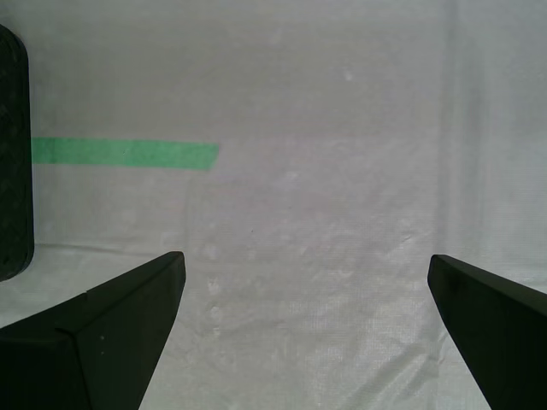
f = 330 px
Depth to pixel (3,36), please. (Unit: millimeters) 218 mm
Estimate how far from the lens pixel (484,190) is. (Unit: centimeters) 24.2 cm
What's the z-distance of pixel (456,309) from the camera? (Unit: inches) 3.6 in
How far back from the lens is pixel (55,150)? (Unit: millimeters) 236 mm
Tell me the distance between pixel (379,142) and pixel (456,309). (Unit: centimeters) 16.8 cm
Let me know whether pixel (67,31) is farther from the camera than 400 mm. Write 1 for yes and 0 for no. 0
